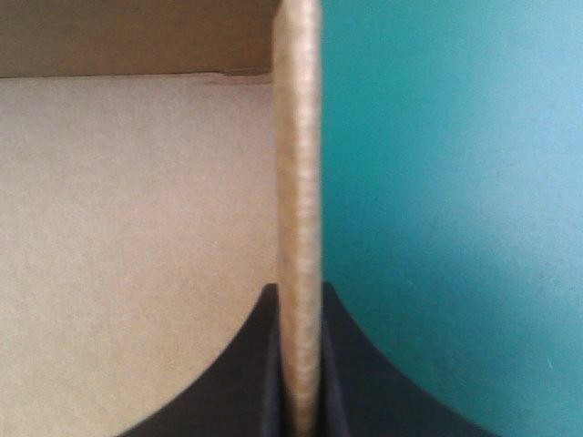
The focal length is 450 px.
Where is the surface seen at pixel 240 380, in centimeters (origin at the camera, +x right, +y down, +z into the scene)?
(-0.8, 3.0, 7.5)

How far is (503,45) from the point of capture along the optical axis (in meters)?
0.361

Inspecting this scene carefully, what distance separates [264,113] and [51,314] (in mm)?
129

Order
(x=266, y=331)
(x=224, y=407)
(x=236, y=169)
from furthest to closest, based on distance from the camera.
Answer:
(x=236, y=169) > (x=266, y=331) > (x=224, y=407)

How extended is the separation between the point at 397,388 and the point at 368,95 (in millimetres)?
366

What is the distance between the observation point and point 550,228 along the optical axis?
317 mm

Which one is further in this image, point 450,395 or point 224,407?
point 450,395

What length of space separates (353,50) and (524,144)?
0.178 m

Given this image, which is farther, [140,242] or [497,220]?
[497,220]

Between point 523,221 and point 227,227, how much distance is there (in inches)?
9.40

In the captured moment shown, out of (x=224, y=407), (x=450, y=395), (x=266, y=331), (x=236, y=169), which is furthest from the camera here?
(x=450, y=395)

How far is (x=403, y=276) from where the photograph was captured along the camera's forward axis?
0.359 metres

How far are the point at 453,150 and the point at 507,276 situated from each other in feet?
0.343

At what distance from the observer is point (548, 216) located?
1.046 feet

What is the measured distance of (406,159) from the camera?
1.246 feet

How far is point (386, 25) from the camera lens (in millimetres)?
419

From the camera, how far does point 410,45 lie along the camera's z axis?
15.83 inches

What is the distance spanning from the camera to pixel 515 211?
1.083 feet

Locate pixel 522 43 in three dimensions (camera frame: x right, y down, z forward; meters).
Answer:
(0.181, -0.120, 0.354)

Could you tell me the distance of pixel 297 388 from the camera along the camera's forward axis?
0.085 m

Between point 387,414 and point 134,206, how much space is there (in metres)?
0.151

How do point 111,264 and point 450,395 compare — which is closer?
point 111,264

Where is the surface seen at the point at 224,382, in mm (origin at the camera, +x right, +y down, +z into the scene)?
(-11, 30, 74)
